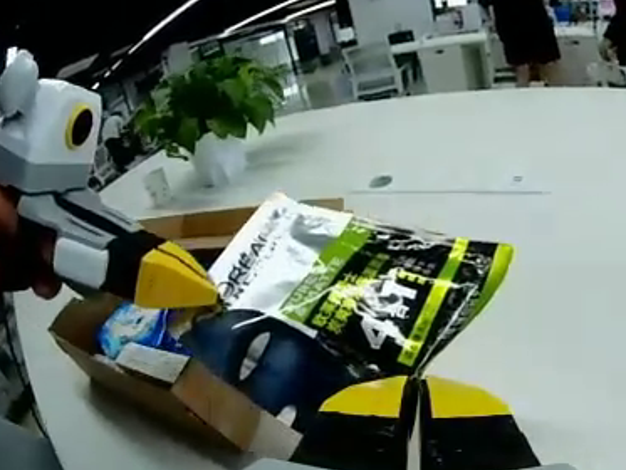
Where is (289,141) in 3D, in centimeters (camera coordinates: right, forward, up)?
(-7.2, 97.0, 25.5)

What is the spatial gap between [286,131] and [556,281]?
3.152ft

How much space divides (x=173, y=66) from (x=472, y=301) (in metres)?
6.744

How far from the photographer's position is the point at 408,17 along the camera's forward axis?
4.556m

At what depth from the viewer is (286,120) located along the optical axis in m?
1.288

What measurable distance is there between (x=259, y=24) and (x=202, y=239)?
6210 mm

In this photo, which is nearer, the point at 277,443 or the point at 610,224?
the point at 277,443

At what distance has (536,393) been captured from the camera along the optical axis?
7.49 inches

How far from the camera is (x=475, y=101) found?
0.794m

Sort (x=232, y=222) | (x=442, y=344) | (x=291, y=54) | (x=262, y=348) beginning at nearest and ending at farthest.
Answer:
1. (x=442, y=344)
2. (x=262, y=348)
3. (x=232, y=222)
4. (x=291, y=54)

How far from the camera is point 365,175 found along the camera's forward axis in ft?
1.951

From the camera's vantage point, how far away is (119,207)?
106.8 cm

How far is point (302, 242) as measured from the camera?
20.6 cm

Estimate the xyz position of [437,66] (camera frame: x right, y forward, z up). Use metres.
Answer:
(1.033, 2.739, 1.498)

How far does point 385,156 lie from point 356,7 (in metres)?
5.371

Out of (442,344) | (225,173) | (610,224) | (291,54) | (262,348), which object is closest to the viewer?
(442,344)

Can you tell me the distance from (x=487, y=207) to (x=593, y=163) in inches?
7.69

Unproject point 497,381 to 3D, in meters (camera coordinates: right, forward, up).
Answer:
(0.124, 0.213, -0.108)

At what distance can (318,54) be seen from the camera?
5412mm

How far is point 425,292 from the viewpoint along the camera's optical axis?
0.493 feet

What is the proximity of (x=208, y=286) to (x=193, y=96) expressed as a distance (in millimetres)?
627

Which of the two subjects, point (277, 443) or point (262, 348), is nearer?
point (262, 348)

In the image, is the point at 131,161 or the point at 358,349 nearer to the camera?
the point at 358,349
